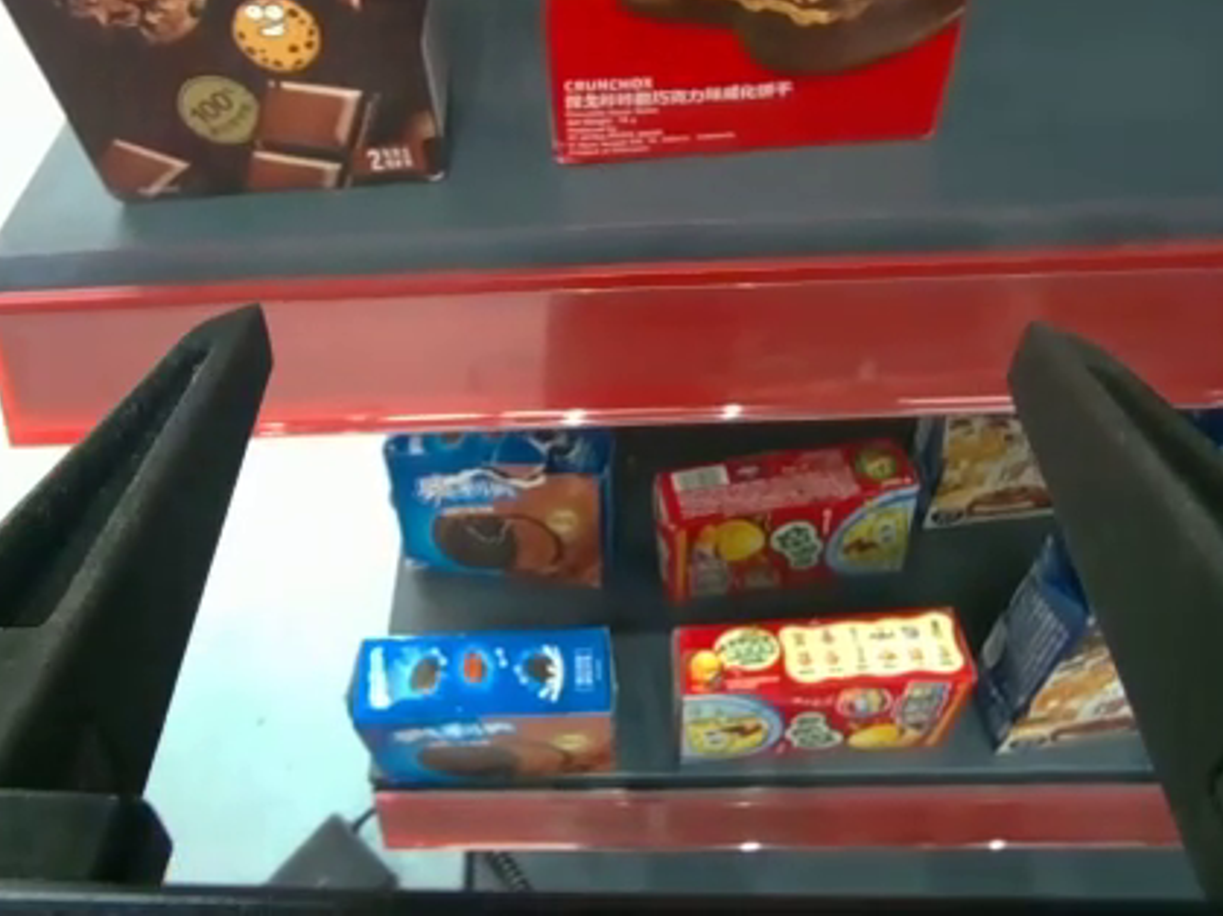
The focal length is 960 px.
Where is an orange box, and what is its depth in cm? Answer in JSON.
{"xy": [839, 681], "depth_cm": 46.4}
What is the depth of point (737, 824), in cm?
52.2
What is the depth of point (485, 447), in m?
0.547
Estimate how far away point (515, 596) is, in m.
0.586
